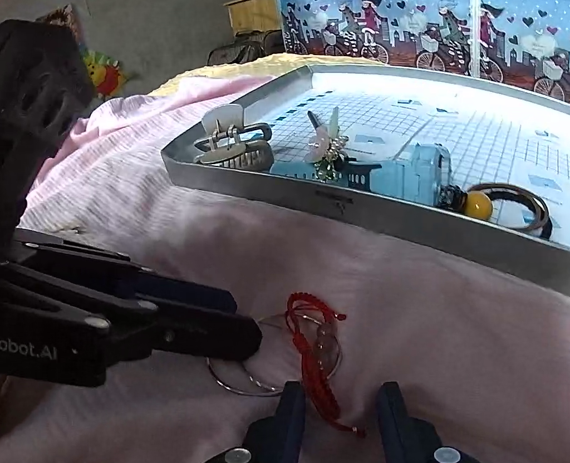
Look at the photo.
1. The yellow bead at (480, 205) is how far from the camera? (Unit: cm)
Roughly 15.4 centimeters.
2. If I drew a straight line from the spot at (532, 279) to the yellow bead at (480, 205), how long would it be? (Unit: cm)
Around 4.6 centimeters.
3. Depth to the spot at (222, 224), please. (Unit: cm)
Close to 22.5 centimeters.
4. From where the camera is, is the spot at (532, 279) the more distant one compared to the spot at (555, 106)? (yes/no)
no
